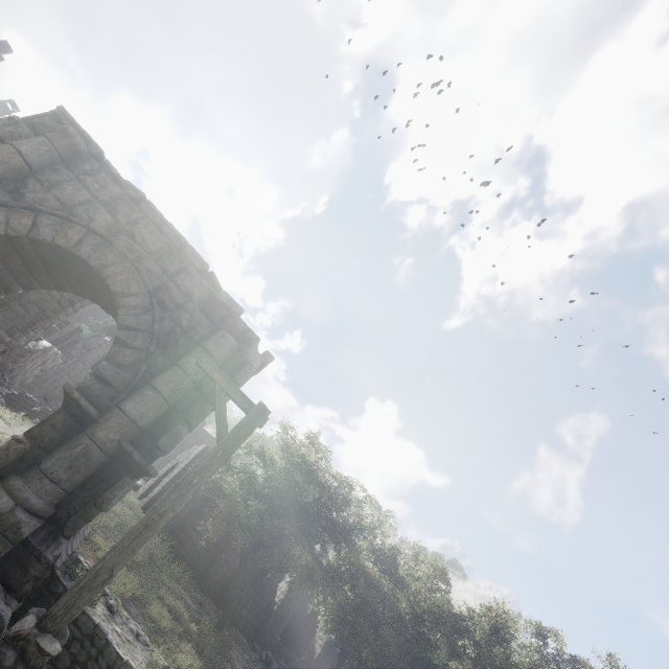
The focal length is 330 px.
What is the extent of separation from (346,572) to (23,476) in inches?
583

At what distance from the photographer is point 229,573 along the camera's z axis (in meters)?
20.7

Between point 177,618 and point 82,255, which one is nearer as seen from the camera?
point 82,255

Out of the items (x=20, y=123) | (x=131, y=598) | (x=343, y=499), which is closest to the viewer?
(x=20, y=123)

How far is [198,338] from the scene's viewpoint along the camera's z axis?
755 centimetres

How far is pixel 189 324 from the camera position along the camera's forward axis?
7.56 meters

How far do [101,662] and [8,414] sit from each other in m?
11.3

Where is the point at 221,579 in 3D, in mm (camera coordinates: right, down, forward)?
(-6914, 14943, 20391)

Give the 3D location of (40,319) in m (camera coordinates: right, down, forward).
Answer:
(-13.22, -0.68, 15.03)

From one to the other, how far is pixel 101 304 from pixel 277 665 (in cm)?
2303

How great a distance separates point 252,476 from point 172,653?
27.0 feet

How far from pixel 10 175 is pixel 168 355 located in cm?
479

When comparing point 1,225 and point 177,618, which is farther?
point 177,618

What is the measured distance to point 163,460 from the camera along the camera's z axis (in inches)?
2044

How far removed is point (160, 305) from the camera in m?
7.40

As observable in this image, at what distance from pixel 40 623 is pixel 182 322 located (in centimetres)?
513

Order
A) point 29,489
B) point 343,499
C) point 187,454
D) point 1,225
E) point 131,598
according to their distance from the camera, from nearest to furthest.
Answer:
point 29,489 → point 1,225 → point 131,598 → point 343,499 → point 187,454

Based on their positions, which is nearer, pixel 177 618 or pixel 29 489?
pixel 29 489

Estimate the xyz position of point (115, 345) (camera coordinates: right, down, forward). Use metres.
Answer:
(-4.41, 0.22, 6.73)

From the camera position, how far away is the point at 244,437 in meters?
5.41

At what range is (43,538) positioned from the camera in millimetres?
5348

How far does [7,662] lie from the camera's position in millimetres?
3543

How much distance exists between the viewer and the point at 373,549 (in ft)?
66.0
